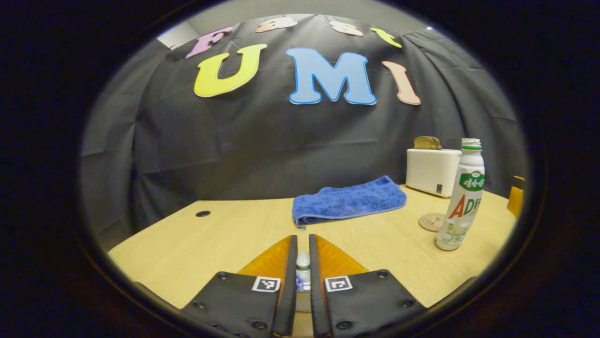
Q1. Is distance camera to the spot at pixel x=358, y=181 smaller than 0.9m?
A1. yes

Q2. Is distance camera to the spot at pixel x=383, y=160 smaller than 1.1m?
A2. yes

Q3. Is distance camera to the spot at pixel x=424, y=181 smaller than 1m?
A3. yes

Q4. Is distance camera to the spot at pixel x=378, y=110 smaller than 0.3m?
A4. no

